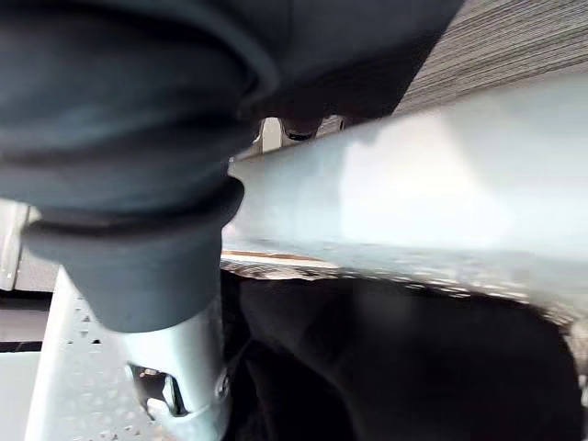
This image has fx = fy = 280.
The distance between the lens and the spot at pixel (x=427, y=88) is 0.617 m.
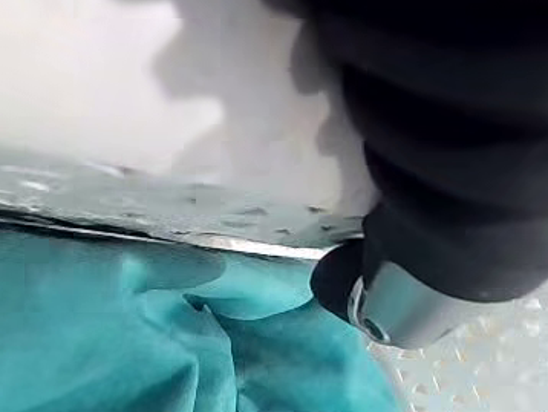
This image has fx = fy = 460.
The distance between the lens and the spot at pixel (x=48, y=351) is 0.097 m.
